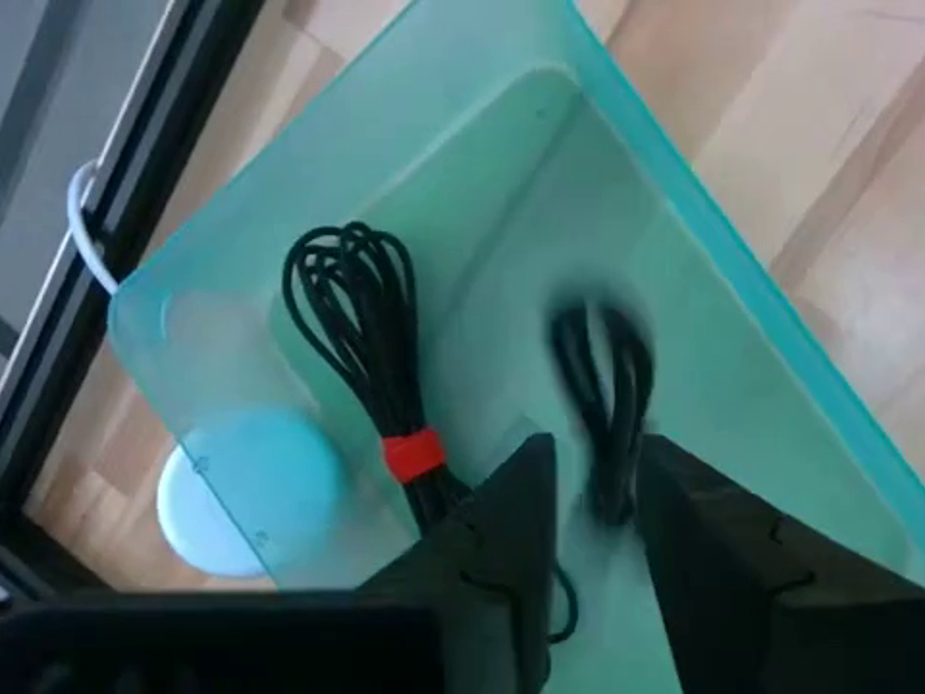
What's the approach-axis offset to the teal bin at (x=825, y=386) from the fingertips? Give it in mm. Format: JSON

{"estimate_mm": 119}

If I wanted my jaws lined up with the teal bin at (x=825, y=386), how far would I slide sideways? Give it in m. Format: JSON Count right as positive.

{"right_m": 0.096}

